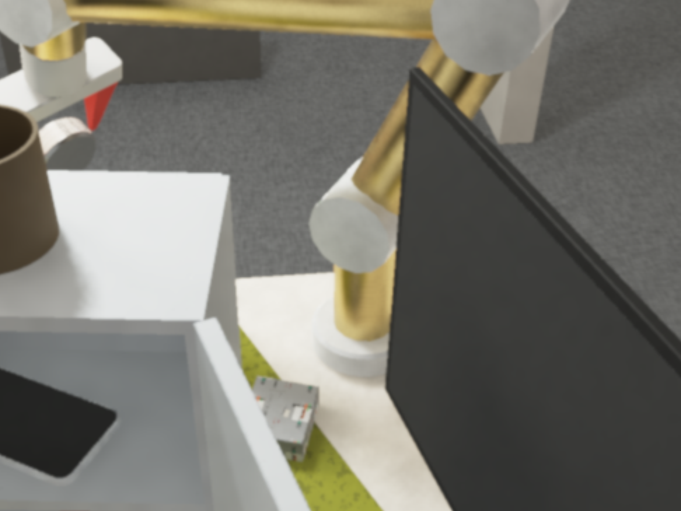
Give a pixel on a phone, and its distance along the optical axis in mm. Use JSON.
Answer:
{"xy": [14, 420], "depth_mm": 687}

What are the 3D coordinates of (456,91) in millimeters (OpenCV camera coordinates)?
(100, -141, 780)

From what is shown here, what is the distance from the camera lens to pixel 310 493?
34.70 inches

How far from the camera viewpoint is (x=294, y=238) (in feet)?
7.77

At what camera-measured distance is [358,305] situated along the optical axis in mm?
976

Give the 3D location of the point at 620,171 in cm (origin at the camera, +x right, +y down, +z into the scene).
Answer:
(82.2, -24.7, 266.5)

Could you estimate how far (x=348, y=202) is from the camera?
2.891 ft

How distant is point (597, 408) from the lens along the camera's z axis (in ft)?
1.56

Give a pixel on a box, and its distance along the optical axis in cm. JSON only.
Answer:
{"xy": [287, 412], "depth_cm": 92.7}

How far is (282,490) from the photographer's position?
43.3 centimetres

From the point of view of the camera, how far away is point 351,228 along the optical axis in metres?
0.90

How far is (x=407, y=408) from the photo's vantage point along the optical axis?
30.39 inches
